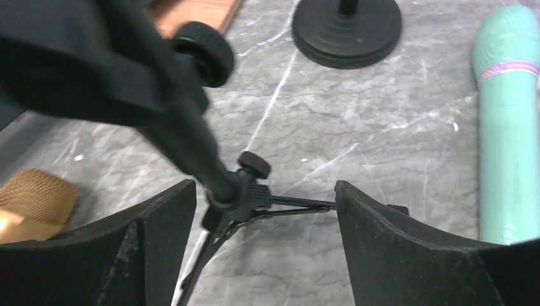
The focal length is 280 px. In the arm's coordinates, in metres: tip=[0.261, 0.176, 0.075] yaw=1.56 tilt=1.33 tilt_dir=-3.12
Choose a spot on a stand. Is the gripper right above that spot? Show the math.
Stand: at (346, 30)
Spot straight below the gripper: (268, 195)
Offset right in the image: about 0.066 m
Offset up in the image: about 0.171 m
Image right, in the arm's axes = (cos(yaw), sin(yaw)) = (cos(1.56), sin(1.56)) = (0.011, 1.000)
Image up, in the arm's axes = (-sin(yaw), cos(yaw)) = (-1.000, 0.011)
Move = offset right * image right + offset up * image up = 0.066 * (0.011, 1.000) + 0.171 * (-1.000, 0.011) = (-0.170, 0.068) m
Goal = tip + move = (0.261, 0.176) + (-0.170, 0.068) = (0.091, 0.244) m
Length of the move = sqrt((-0.170)^2 + 0.068^2) = 0.183 m
Lined up (within 0.02 m)? 0.183 >= 0.02, so no
